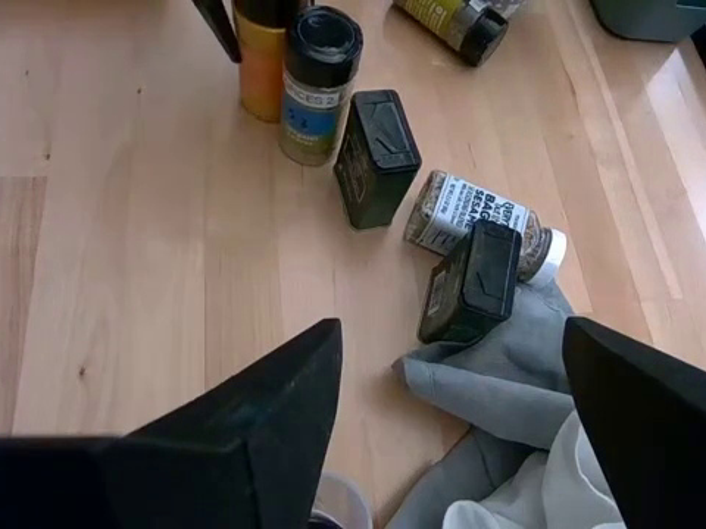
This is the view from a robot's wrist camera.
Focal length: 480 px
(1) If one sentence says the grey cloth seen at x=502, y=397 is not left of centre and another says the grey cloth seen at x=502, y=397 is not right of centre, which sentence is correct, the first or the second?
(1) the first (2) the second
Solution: (1)
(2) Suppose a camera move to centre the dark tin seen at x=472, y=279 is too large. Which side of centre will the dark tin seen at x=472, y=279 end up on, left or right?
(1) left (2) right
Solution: (1)
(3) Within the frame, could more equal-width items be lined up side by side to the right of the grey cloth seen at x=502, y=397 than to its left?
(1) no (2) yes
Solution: (1)
